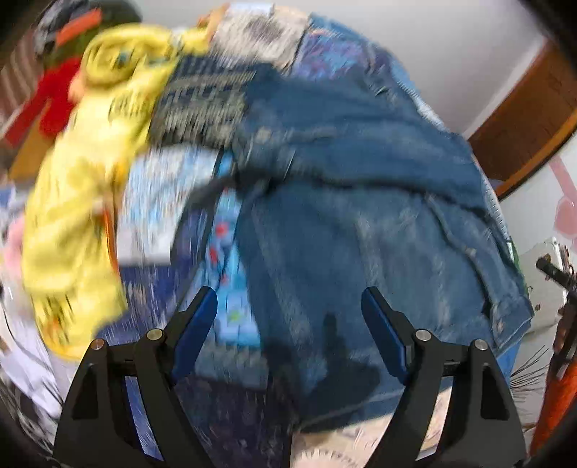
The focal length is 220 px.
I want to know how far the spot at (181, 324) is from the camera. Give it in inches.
2.9

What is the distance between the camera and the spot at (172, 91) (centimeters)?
23.9

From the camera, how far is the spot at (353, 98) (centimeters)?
29.2

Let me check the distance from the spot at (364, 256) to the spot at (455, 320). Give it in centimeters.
11.0

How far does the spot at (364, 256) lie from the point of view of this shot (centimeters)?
18.7

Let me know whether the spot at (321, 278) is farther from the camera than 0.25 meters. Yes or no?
No

